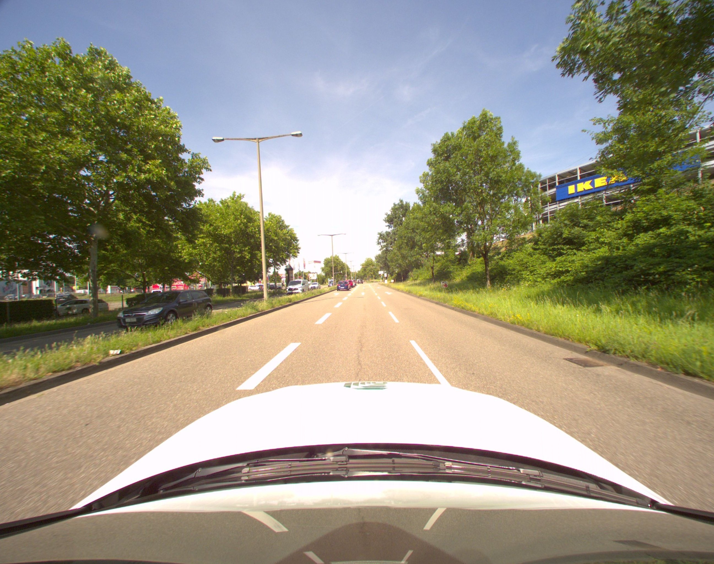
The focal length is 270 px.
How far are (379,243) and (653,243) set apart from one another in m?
61.1

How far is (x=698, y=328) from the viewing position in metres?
5.36

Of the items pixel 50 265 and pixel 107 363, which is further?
pixel 50 265

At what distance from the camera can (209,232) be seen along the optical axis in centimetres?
2533

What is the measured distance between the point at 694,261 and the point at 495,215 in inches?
371

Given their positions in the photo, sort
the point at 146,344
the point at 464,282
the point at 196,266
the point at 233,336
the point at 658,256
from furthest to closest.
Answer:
the point at 196,266
the point at 464,282
the point at 658,256
the point at 233,336
the point at 146,344

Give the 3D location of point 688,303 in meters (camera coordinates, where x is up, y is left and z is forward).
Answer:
(-0.56, -8.15, 6.68)

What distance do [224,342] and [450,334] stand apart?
5997 mm

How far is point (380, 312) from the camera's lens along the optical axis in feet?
41.1

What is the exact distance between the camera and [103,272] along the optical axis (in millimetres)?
27992

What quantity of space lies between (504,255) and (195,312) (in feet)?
93.1

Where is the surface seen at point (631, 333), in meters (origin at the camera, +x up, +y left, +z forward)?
(-0.95, -4.85, 4.80)

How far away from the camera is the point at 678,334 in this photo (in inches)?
182

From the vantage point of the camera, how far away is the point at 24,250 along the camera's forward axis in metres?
16.5

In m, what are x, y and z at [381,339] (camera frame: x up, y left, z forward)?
(-1.50, -0.52, 6.92)

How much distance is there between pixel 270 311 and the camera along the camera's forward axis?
13.4 metres

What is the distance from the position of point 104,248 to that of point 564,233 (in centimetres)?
3123

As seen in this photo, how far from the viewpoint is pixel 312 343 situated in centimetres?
660

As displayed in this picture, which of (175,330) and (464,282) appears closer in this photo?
(175,330)

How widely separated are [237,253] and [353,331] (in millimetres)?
22533

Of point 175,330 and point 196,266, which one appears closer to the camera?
point 175,330

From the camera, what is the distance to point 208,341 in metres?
7.05

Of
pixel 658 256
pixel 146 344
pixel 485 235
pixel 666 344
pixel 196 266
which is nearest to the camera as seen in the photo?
pixel 666 344
